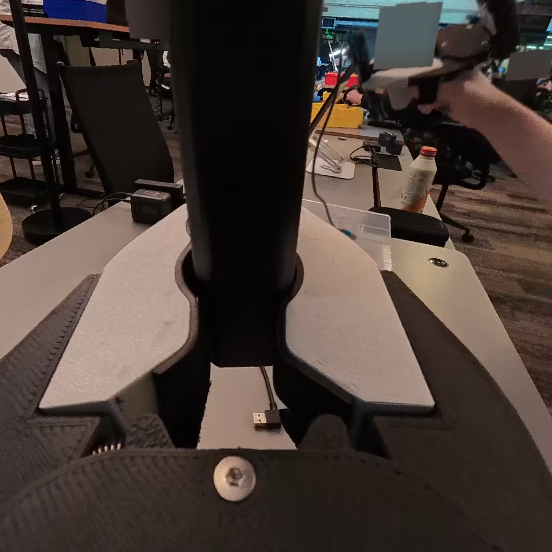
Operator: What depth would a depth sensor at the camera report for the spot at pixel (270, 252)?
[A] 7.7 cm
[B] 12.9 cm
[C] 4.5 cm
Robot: A
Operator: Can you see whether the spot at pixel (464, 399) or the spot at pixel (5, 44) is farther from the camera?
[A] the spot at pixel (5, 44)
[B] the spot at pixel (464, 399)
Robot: A
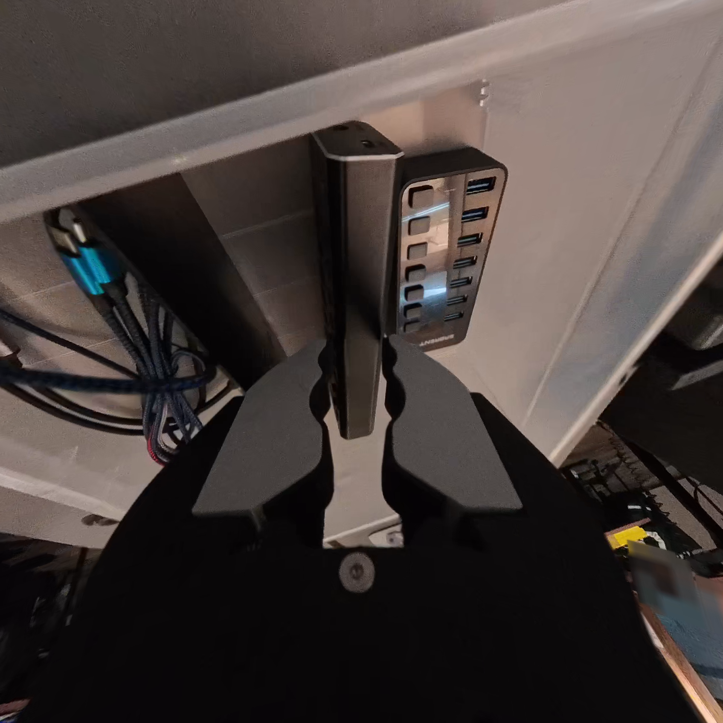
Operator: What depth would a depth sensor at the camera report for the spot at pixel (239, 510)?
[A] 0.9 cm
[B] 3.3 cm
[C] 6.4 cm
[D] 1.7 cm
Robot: C
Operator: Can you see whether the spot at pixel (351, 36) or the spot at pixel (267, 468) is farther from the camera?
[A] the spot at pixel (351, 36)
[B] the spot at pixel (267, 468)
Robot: A
